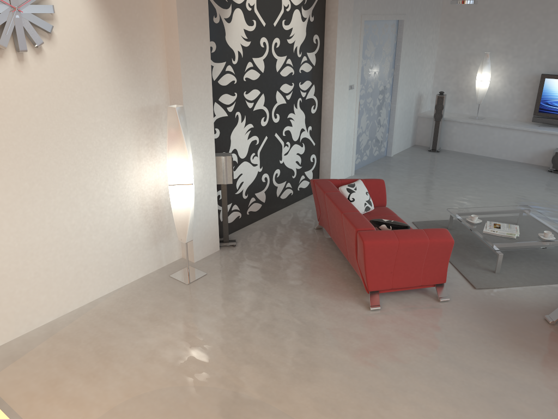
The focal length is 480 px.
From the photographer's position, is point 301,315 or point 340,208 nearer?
point 301,315

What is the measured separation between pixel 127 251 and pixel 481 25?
8.09 metres

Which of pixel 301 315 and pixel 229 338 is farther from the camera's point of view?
pixel 301 315

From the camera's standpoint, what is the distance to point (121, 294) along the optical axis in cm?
477

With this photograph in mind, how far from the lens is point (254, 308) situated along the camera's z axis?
4552mm

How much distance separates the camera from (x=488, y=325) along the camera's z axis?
4311mm

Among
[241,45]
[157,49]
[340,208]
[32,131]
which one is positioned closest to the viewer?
[32,131]

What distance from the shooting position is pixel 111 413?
11.0ft

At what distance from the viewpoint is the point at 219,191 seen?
225 inches

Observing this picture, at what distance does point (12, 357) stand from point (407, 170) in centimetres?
670

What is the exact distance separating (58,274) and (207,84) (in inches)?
90.6

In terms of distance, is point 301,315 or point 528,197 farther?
point 528,197

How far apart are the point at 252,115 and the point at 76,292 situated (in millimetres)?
2827

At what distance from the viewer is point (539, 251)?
563 cm

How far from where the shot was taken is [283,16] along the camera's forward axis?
5.90 metres

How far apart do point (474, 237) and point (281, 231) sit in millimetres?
2408

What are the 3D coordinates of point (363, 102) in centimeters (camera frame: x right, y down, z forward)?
(144, -182, 820)

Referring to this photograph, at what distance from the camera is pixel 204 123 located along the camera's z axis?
4995mm

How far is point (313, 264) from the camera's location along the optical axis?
5343mm

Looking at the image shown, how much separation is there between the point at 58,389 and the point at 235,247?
8.49 ft

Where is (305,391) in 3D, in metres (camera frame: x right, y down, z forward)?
(0.20, 1.34, 3.55)

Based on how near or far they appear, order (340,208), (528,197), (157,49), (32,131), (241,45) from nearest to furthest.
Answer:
(32,131)
(157,49)
(340,208)
(241,45)
(528,197)

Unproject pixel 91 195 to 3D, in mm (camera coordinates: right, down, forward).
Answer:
(-1699, -126, 4375)
